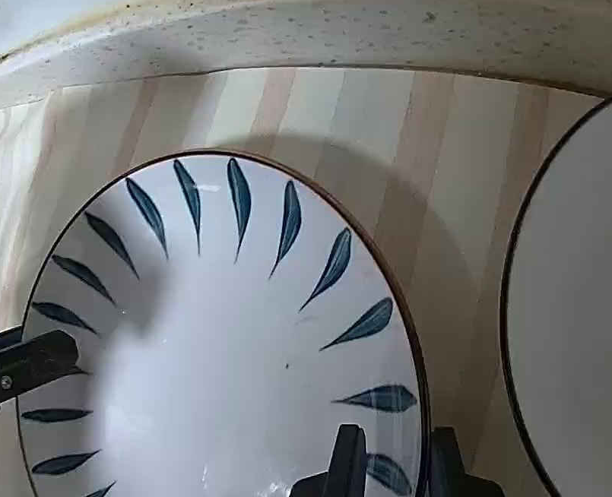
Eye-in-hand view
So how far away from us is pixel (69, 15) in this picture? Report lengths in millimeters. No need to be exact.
178
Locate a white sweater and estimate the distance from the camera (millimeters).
No white sweater visible.
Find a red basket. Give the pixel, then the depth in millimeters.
No red basket visible.
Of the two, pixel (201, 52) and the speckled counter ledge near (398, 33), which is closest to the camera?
speckled counter ledge near (398, 33)
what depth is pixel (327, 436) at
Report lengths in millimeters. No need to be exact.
143
